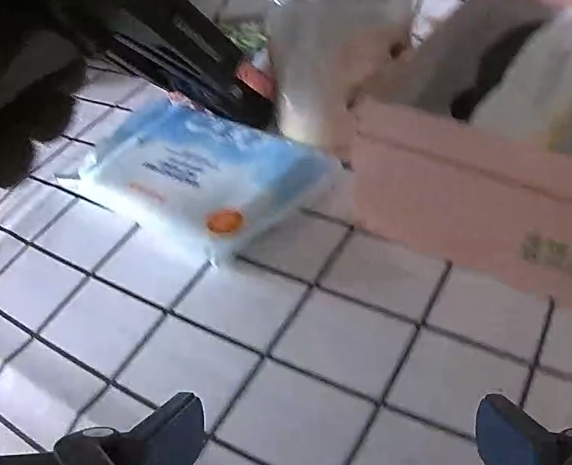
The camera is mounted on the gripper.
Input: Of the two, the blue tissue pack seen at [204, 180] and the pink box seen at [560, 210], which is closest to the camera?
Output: the pink box
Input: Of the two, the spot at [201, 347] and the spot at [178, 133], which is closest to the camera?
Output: the spot at [201, 347]
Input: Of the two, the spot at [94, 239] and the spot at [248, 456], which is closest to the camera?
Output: the spot at [248, 456]
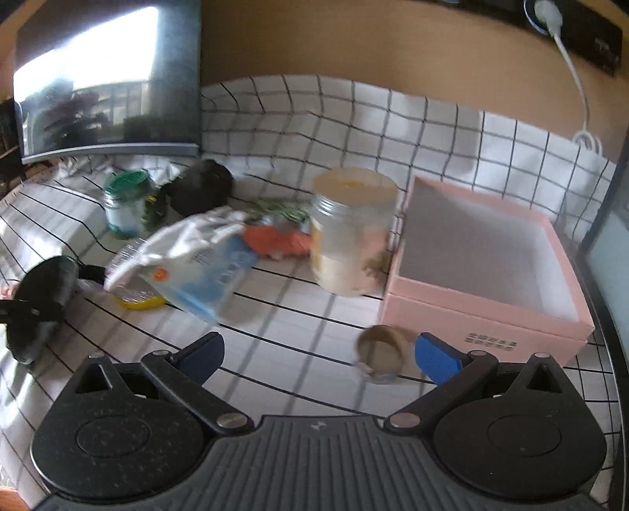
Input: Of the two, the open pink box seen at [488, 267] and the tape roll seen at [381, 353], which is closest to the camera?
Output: the tape roll
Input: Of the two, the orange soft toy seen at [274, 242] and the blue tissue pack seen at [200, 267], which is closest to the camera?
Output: the blue tissue pack
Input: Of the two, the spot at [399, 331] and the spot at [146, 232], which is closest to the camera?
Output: the spot at [399, 331]
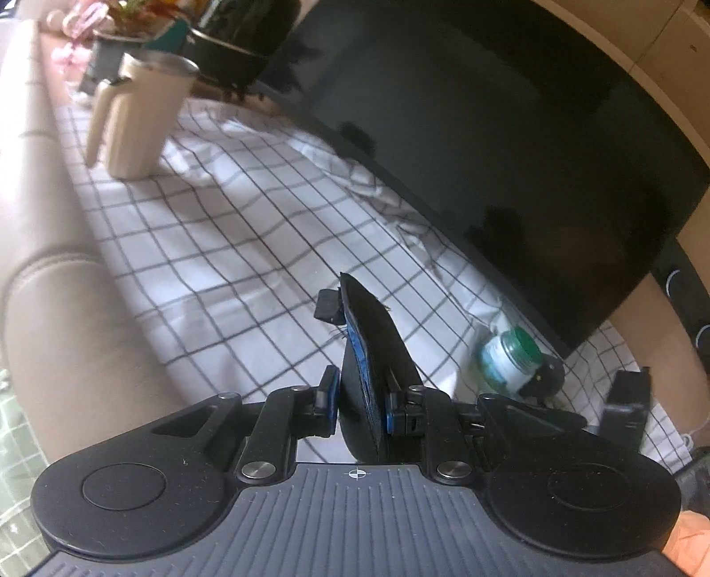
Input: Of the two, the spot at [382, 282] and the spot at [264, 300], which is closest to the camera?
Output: the spot at [264, 300]
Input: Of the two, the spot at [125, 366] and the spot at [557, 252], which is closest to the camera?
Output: the spot at [125, 366]
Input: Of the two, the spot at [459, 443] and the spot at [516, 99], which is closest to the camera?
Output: the spot at [459, 443]
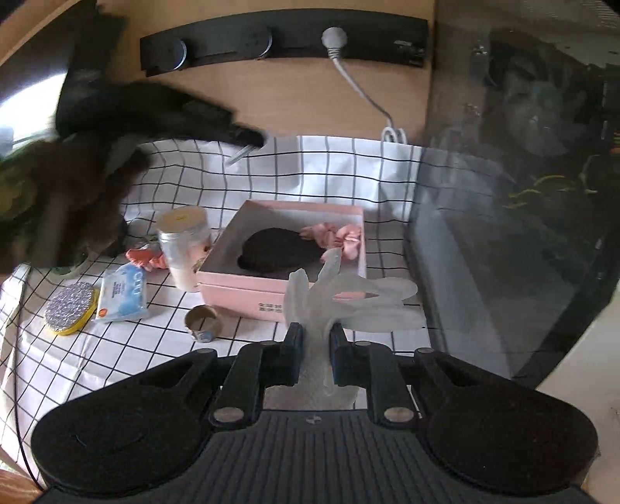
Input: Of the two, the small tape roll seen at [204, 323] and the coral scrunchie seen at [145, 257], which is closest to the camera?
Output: the small tape roll
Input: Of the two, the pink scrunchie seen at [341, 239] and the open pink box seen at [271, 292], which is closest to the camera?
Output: the open pink box
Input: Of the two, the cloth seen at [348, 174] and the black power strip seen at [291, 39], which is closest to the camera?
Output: the black power strip
